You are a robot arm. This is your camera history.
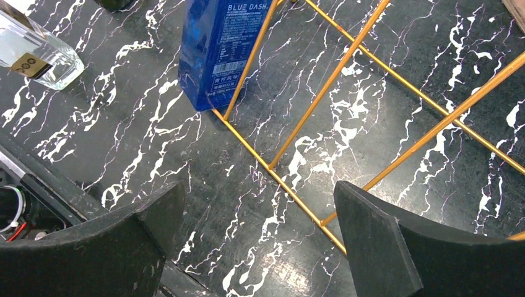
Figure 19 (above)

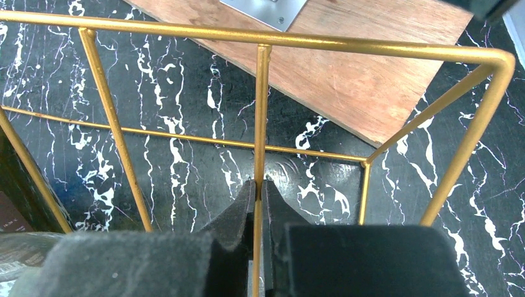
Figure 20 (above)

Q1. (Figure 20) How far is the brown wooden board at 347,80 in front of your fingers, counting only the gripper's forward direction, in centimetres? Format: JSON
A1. {"value_cm": 16.8}

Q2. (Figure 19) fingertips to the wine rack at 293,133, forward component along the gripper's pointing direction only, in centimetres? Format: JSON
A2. {"value_cm": 10.3}

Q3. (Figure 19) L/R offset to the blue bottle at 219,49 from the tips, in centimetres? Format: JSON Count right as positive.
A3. {"right_cm": -3.2}

